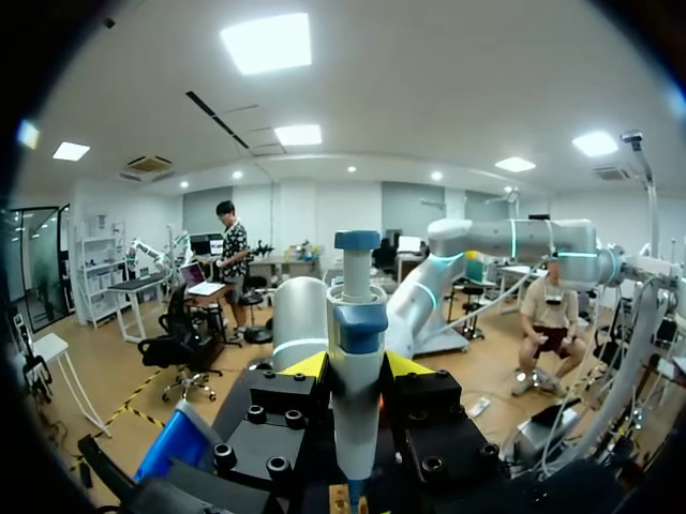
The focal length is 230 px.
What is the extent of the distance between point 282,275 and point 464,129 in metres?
3.759

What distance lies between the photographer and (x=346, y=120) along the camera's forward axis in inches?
93.36

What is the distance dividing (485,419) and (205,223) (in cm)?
658.3

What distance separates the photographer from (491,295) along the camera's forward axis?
405.7cm

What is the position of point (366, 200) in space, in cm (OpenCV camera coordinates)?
(29.4, -161.0, 528.4)

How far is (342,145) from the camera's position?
10.578 feet

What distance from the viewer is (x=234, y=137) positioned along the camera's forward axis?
2416 millimetres

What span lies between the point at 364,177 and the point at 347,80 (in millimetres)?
3431

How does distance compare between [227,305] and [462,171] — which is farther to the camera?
[462,171]

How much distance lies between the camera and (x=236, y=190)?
4964 mm

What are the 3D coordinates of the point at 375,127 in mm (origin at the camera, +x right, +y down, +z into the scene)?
(287, -1840, 2572)

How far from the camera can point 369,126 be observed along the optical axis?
2.552 m

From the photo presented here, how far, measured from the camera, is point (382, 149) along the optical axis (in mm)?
3388

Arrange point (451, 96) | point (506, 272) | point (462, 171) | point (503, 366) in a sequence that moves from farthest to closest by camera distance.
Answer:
point (462, 171), point (506, 272), point (503, 366), point (451, 96)

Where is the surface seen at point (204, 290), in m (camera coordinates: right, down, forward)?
(-1.401, 0.214, 1.795)

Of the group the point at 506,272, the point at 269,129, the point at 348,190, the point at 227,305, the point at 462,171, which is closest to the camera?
the point at 269,129

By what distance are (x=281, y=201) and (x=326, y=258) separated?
1.714 m

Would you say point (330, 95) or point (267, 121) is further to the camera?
point (267, 121)

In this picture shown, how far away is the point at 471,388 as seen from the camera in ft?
5.169

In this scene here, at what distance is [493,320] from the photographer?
2.985m

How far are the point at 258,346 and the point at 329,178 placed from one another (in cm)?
402.0

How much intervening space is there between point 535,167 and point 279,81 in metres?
4.406

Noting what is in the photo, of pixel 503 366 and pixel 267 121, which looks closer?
pixel 503 366
